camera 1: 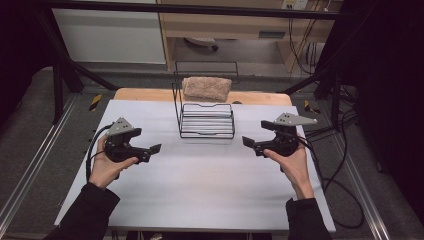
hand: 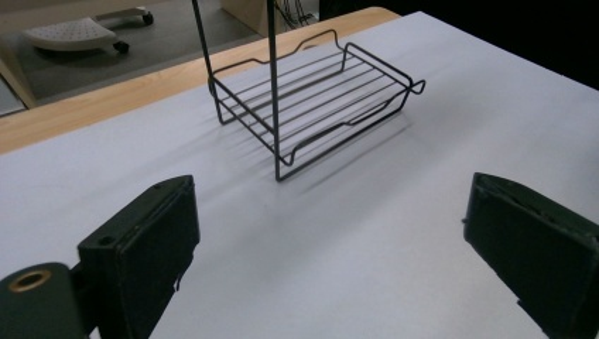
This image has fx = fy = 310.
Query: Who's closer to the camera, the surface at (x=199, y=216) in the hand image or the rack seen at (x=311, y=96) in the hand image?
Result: the surface at (x=199, y=216) in the hand image
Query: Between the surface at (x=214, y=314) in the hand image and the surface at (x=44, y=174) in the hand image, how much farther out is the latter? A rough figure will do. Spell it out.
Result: seventy millimetres
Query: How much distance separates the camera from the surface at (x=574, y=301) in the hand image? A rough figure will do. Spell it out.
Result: sixty-two millimetres
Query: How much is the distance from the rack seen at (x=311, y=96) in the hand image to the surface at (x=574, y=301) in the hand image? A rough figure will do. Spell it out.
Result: three hundred fifty-three millimetres
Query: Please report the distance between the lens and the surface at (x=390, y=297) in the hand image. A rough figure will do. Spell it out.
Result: two hundred thirty-two millimetres
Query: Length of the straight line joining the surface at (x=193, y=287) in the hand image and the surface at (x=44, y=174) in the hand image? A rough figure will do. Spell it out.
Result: one hundred ninety-one millimetres
